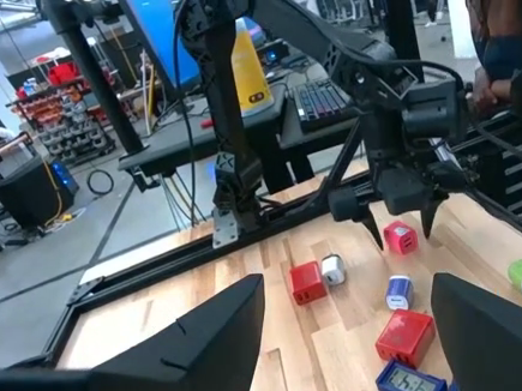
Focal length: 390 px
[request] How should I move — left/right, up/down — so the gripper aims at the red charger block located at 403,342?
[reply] Right: 3.2 inches, then down: 8.1 inches.
